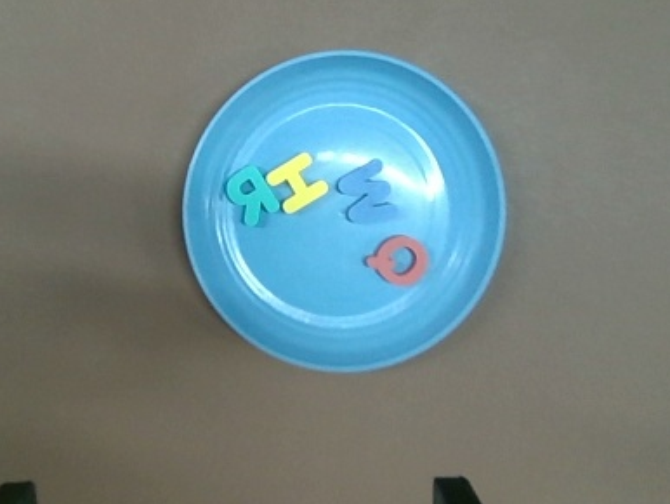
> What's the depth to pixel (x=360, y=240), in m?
0.430
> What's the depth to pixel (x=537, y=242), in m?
0.440
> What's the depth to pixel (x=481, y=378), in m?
0.450
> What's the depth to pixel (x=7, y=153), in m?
0.419
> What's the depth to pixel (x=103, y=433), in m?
0.445
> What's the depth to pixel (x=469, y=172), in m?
0.421
